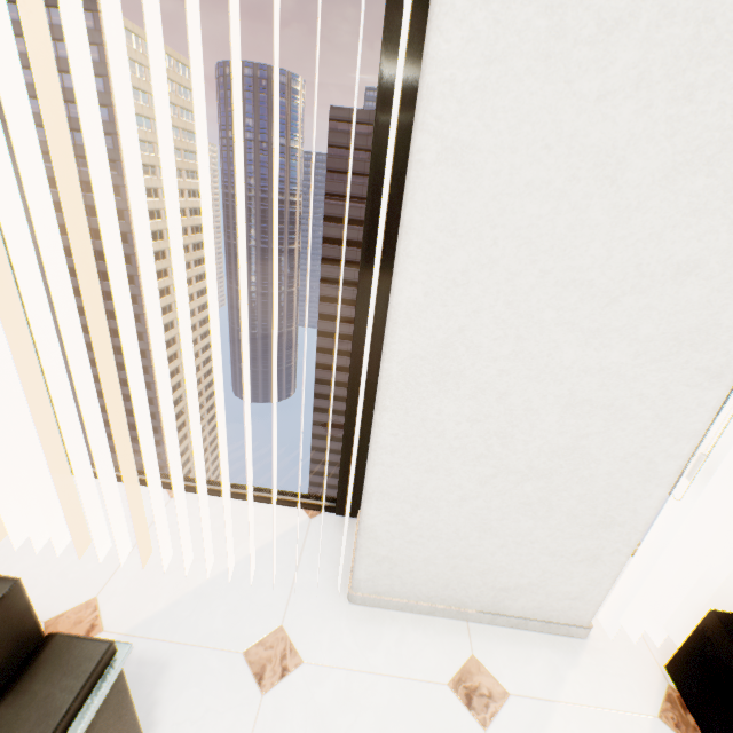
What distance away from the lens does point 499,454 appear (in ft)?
3.90

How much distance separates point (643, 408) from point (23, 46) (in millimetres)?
81257

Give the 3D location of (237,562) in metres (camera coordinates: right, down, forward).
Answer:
(-0.58, 0.89, 1.65)

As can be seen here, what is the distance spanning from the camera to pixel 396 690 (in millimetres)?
1290

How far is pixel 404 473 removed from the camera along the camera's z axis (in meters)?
1.25

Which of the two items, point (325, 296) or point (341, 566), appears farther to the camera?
point (325, 296)

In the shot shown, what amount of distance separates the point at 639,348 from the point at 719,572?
1.78 metres

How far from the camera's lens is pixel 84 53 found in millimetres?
49875

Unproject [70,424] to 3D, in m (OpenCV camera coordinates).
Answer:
(-62.10, 12.13, 76.88)

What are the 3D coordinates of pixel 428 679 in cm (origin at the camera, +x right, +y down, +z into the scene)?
(23, 114, 133)

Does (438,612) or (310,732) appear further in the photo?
(438,612)

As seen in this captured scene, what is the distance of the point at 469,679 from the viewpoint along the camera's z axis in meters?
1.34

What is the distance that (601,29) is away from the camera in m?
0.74

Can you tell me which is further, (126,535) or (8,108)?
(8,108)

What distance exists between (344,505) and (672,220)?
1.73 metres

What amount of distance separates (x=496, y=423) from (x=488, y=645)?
985mm

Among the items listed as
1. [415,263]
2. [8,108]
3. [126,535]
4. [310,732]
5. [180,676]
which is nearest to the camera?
[415,263]

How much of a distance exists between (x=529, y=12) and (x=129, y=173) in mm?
73570

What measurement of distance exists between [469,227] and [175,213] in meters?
83.7

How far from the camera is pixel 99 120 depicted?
174ft

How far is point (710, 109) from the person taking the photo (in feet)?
2.57

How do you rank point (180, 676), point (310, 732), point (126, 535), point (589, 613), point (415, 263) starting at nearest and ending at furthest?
1. point (415, 263)
2. point (310, 732)
3. point (180, 676)
4. point (589, 613)
5. point (126, 535)

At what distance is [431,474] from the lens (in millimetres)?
1246
